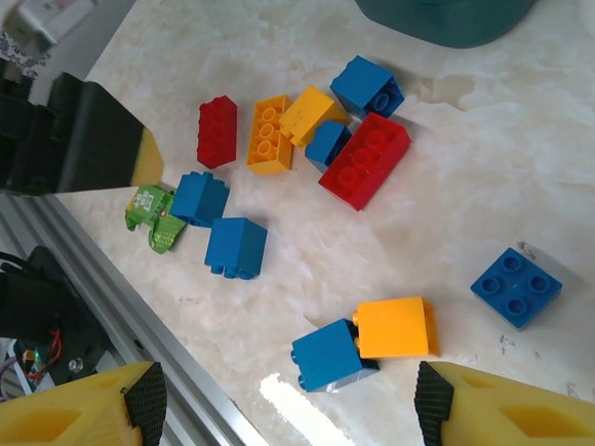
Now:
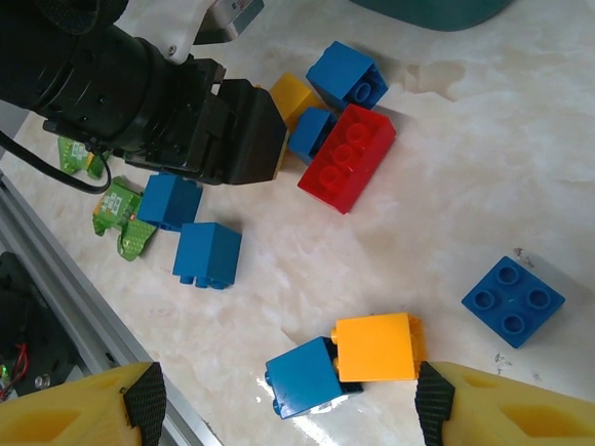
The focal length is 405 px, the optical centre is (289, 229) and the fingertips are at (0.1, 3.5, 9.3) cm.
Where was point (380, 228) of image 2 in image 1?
[395, 224]
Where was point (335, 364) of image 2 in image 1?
[356, 343]
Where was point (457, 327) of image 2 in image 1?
[465, 311]
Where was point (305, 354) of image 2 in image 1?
[328, 334]
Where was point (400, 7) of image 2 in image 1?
[417, 26]
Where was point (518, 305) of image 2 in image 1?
[521, 290]
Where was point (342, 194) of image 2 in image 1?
[357, 192]
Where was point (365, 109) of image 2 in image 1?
[383, 117]
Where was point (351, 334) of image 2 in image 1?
[371, 316]
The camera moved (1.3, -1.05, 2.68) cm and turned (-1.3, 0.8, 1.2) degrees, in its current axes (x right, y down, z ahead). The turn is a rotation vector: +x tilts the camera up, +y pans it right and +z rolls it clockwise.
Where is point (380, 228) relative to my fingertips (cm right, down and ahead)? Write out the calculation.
Same point in image 1: (395, 224)
Lens distortion: small
Without the rotation = (395, 224) rotated by (1.3, -0.8, -1.2) degrees = (389, 213)
Disparity in y = 213 - 228 = -15 px
Pixels from centre = 213 - 229 = -16 px
Depth = (focal length * move down - pixels from centre * move ahead) / disparity = (405 * (-1.05) - (-16) * 2.68) / (-15) = (-425.25 - (-42.88)) / (-15) = -382.37 / (-15) = 25.5 cm
Right of the camera = (x - centre x) * depth / focal length = (380 - 289) * 25.5 / 405 = 5.7 cm
Down from the camera = (y - centre y) * depth / focal length = (228 - 229) * 25.5 / 405 = -0.1 cm
Offset = (right, down, depth) - fingertips = (5.7, -0.1, 25.5) - (0.1, 3.5, 9.3) = (5.6, -3.6, 16.2) cm
Between the fingers? no
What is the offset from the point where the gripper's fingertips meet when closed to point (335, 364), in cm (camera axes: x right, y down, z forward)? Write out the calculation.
Same point in image 1: (356, 343)
Lens distortion: small
Without the rotation = (356, 343) rotated by (1.3, -0.8, -1.2) degrees = (352, 332)
Disparity in y = 332 - 364 = -32 px
Pixels from centre = 332 - 229 = 103 px
Depth = (focal length * move down - pixels from centre * move ahead) / disparity = (405 * (-1.05) - 103 * 2.68) / (-32) = (-425.25 - 276.04) / (-32) = -701.29 / (-32) = 21.9 cm
Right of the camera = (x - centre x) * depth / focal length = (335 - 289) * 21.9 / 405 = 2.5 cm
Down from the camera = (y - centre y) * depth / focal length = (364 - 229) * 21.9 / 405 = 7.3 cm
Offset = (right, down, depth) - fingertips = (2.5, 7.3, 21.9) - (0.1, 3.5, 9.3) = (2.4, 3.8, 12.6) cm
Between the fingers? no
